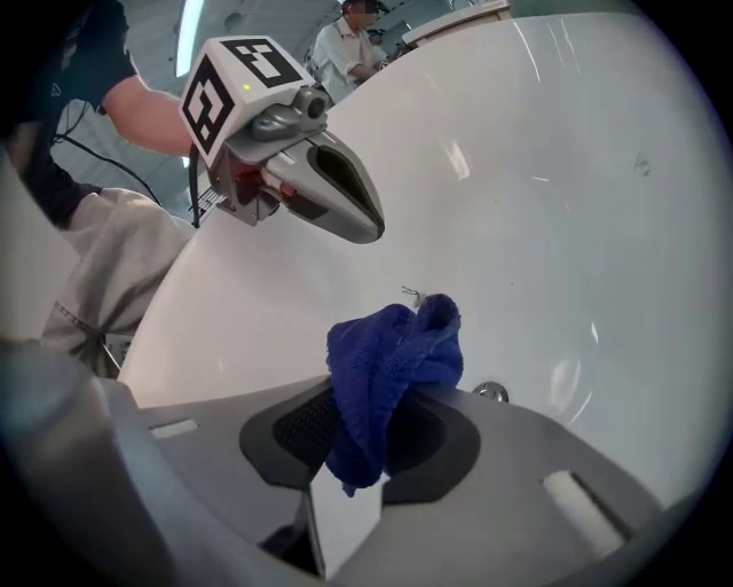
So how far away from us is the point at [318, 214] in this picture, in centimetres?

11.9

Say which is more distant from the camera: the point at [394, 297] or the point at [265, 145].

point at [394, 297]

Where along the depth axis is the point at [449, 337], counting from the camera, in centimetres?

8.8

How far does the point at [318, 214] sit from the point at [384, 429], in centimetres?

14.1

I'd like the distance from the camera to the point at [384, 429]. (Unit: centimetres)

7.3

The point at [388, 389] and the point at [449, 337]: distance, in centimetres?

4.3

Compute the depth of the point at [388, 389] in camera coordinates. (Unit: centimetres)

7.6

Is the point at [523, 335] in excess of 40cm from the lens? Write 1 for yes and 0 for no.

0

